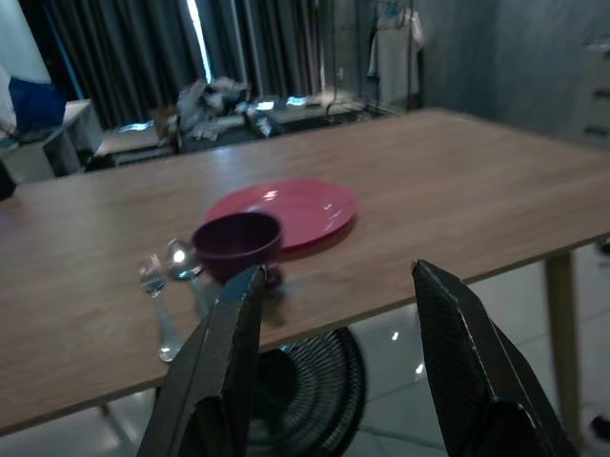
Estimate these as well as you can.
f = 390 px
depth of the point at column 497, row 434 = 68 mm.
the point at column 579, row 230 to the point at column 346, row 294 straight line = 299 mm.
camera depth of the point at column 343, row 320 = 377 mm.
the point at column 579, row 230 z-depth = 464 mm.
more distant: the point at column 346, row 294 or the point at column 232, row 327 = The point at column 346, row 294.
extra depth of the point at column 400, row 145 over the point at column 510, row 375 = 752 mm.
